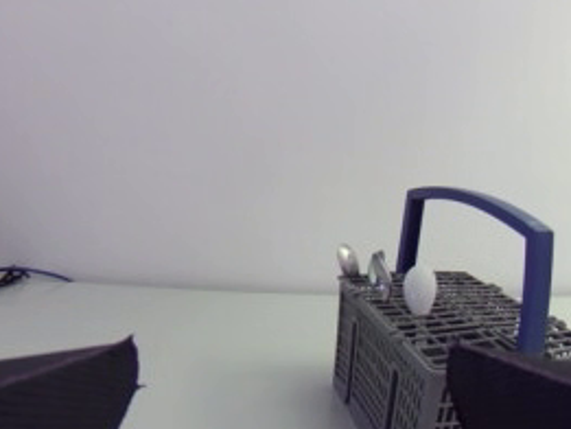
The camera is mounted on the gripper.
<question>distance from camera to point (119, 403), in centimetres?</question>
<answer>9.4 cm.</answer>
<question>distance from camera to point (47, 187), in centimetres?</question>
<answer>76.8 cm.</answer>
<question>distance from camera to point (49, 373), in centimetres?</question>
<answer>7.0 cm.</answer>
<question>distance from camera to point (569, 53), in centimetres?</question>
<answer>75.7 cm.</answer>
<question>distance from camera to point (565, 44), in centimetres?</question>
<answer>75.4 cm.</answer>
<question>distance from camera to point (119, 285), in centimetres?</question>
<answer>78.8 cm.</answer>
